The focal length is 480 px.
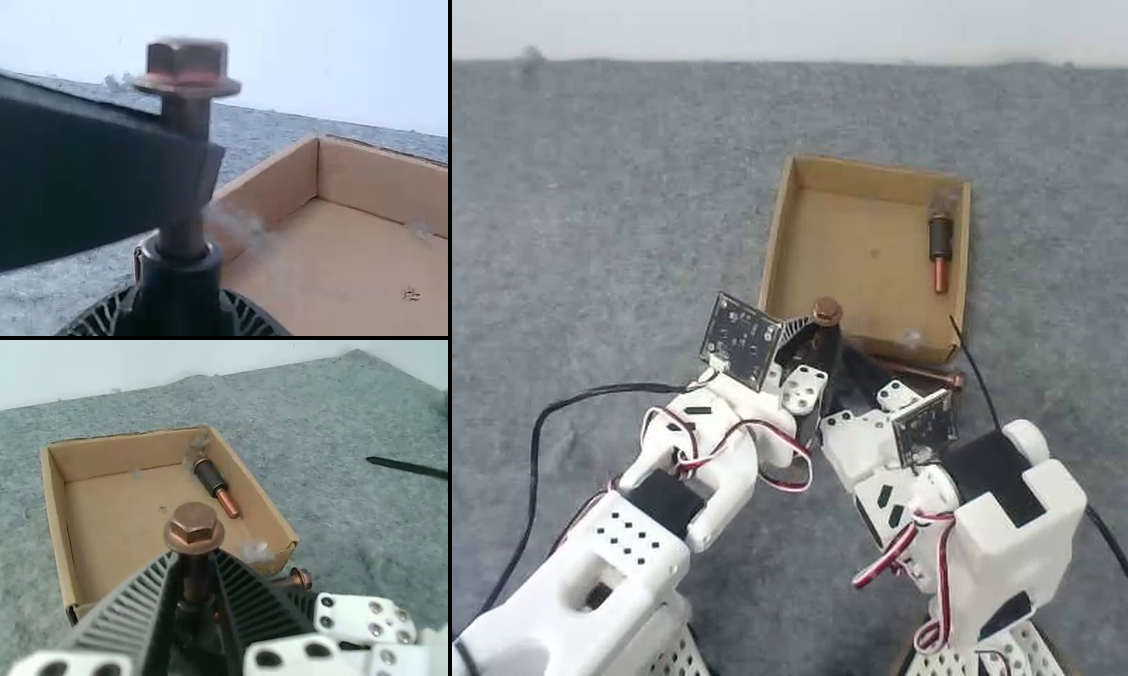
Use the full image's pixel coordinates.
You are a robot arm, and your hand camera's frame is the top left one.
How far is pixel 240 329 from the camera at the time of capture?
10.6 cm

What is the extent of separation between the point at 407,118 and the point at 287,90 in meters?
0.10

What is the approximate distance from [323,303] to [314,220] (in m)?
0.07

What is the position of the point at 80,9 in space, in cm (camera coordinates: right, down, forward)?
(-14.7, -16.2, 50.2)

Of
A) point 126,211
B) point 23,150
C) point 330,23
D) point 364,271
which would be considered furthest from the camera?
point 330,23

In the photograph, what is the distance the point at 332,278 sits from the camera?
0.24 meters

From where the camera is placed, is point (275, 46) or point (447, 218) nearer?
point (447, 218)

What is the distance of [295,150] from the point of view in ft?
0.91

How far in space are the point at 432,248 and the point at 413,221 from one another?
0.02 meters

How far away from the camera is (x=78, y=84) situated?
1.729 feet

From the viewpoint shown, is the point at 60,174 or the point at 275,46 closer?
the point at 60,174

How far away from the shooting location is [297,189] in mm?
287

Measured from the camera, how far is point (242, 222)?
0.824 feet

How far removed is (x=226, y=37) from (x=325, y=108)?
11.1 centimetres

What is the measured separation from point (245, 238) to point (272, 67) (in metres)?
0.23

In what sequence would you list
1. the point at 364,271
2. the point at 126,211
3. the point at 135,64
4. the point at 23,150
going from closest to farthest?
the point at 23,150, the point at 126,211, the point at 364,271, the point at 135,64

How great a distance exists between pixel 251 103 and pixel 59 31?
229mm

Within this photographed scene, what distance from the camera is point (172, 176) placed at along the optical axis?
92 millimetres

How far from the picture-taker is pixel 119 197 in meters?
0.08

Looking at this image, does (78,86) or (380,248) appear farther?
(78,86)

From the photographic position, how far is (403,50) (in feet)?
1.28

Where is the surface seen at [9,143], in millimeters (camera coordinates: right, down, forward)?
(-26, -3, 59)

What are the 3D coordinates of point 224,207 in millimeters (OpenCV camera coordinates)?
(0, 20, 237)
